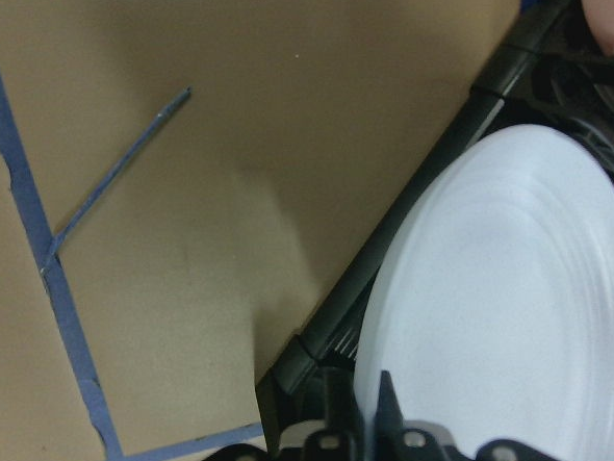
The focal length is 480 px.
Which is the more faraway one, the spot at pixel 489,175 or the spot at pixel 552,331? the spot at pixel 552,331
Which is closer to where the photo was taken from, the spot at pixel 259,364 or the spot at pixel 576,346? the spot at pixel 576,346
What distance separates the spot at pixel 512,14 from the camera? 27.0cm
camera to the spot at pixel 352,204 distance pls 27.1cm
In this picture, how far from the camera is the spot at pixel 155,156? 24.0cm
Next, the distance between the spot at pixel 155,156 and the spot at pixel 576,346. 22.7cm
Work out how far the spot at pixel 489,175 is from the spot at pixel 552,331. 9.2cm
